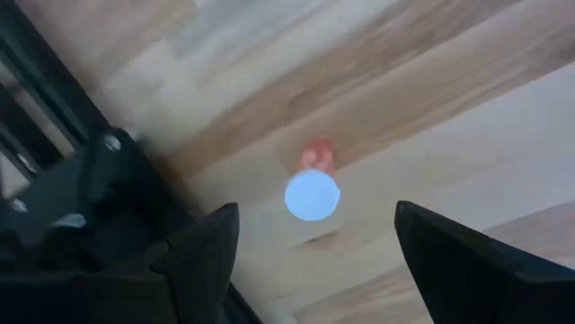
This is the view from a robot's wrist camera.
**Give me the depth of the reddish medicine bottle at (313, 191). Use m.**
~0.136 m.

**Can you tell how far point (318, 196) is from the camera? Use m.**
~0.136 m.

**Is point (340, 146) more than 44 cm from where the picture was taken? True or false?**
False.

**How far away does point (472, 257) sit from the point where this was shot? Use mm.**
~68 mm.

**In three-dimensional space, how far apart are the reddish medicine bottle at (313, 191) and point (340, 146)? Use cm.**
~6.8 cm.

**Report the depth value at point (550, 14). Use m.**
~0.153 m.

